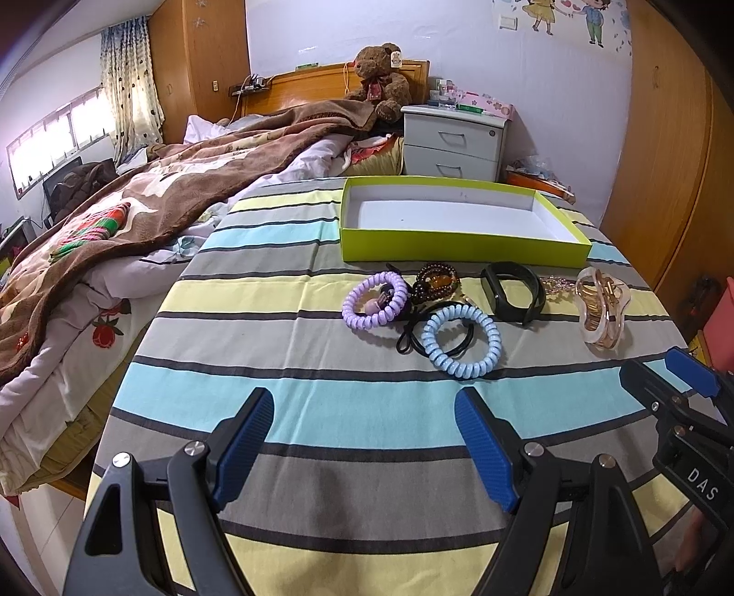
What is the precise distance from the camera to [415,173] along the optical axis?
1.048 meters

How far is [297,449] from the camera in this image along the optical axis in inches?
5.49

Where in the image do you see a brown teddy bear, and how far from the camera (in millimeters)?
(380, 77), 935 millimeters

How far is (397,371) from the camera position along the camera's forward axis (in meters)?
0.176

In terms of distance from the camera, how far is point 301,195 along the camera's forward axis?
38.1 centimetres

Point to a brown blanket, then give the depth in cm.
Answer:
(152, 193), 68.2 cm

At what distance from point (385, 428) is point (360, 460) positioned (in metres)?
0.023

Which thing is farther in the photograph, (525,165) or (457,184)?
(525,165)

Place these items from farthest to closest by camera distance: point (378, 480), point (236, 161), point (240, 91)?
point (240, 91) → point (236, 161) → point (378, 480)

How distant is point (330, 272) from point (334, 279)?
0.036 feet

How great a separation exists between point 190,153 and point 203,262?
138.5 centimetres

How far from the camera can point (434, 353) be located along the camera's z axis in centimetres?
17.3

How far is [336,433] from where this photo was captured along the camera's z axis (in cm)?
14.7

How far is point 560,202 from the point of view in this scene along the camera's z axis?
0.390 m

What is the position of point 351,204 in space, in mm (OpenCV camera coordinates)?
(-15, -143, 343)

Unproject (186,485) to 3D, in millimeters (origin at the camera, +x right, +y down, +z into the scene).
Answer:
(-47, 45, 54)

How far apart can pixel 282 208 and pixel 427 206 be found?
0.192 meters

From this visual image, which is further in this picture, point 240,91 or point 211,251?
point 240,91

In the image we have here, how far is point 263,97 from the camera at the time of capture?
1.500 m
